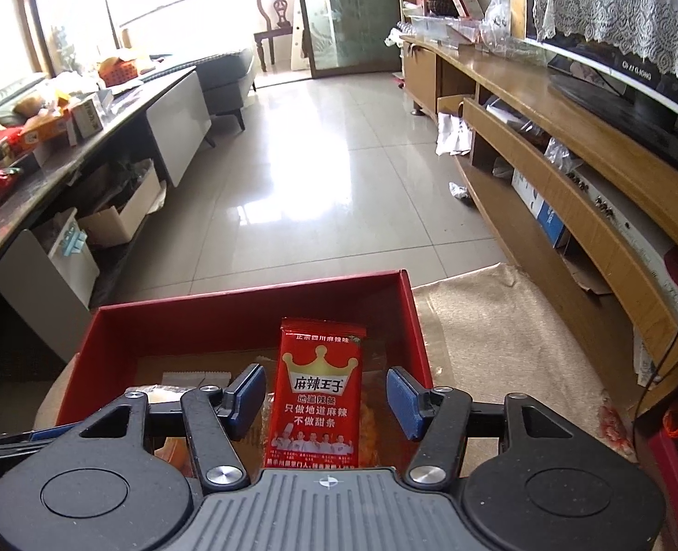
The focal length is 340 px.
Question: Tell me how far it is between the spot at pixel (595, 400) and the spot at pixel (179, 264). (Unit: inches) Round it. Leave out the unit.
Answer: 35

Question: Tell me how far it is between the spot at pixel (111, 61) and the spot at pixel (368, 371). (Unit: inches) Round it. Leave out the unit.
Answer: 74

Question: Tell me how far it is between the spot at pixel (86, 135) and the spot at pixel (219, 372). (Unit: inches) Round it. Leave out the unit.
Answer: 28

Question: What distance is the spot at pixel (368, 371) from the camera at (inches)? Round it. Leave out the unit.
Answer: 9

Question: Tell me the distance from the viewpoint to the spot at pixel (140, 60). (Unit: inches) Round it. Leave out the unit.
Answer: 51

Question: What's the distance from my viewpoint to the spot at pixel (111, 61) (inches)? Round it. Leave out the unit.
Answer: 46

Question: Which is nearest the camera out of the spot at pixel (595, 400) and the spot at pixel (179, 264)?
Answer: spot at pixel (595, 400)

